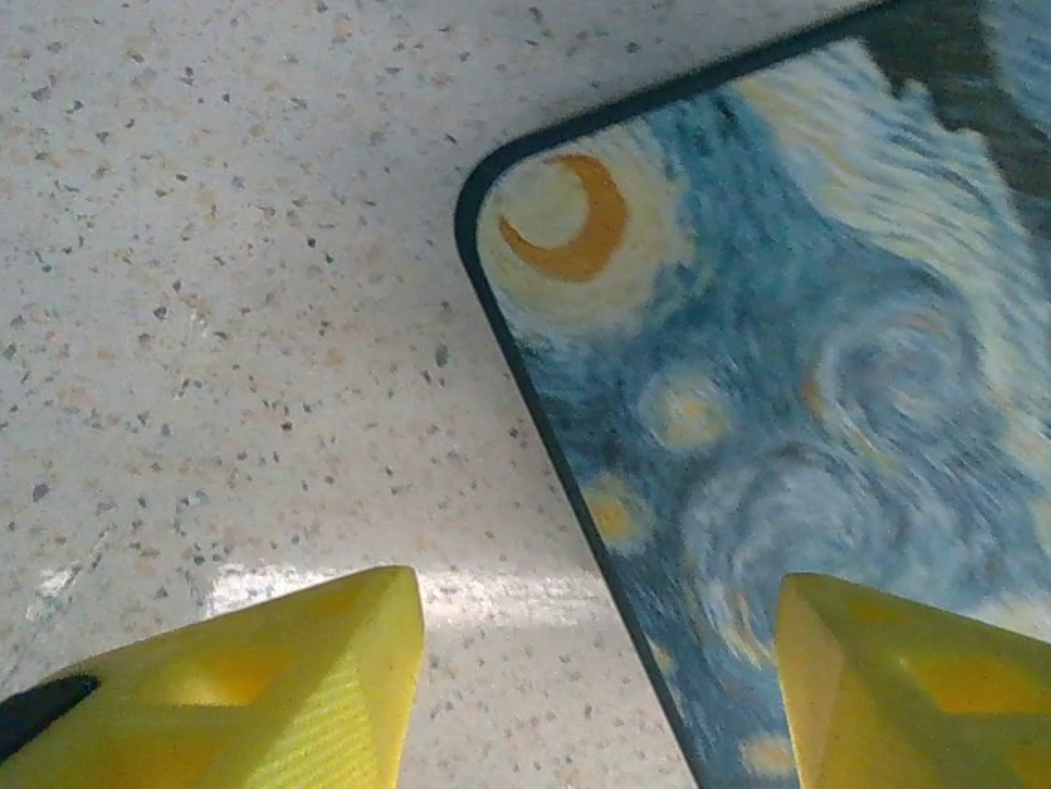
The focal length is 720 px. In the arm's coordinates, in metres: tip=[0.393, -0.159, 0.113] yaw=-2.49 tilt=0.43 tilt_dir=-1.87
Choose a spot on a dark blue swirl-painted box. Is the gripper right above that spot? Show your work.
Dark blue swirl-painted box: at (829, 298)
Going straight down, the gripper lands at: (462, 397)
Gap right in the picture ≈ 0.041 m
Gap up in the picture ≈ 0.038 m
Picture right, in the arm's axes = (cos(yaw), sin(yaw)) = (cos(-2.49), sin(-2.49)) = (-0.795, -0.606)
Picture up, in the arm's axes = (-sin(yaw), cos(yaw)) = (0.606, -0.795)
Move = gap right × picture right + gap up × picture up = 0.041 × (-0.795, -0.606) + 0.038 × (0.606, -0.795) = (-0.010, -0.055) m
Goal = tip + move = (0.393, -0.159) + (-0.010, -0.055) = (0.383, -0.214) m
Distance to move = √((-0.010)² + (-0.055)²) = 0.056 m
Lined up (within 0.02 m)? 0.056 ≥ 0.02, so no
